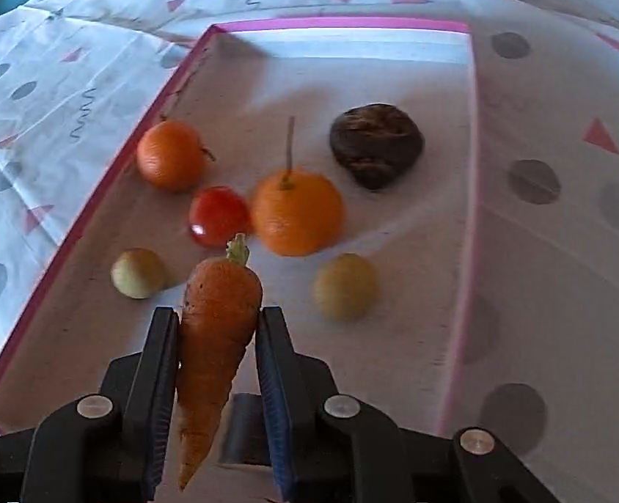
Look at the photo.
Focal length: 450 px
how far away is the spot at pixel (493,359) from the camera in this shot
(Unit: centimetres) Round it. 18 cm
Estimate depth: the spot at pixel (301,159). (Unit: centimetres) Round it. 24 cm
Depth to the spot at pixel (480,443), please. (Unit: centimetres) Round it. 8 cm
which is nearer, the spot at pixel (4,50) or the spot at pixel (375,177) The spot at pixel (375,177)
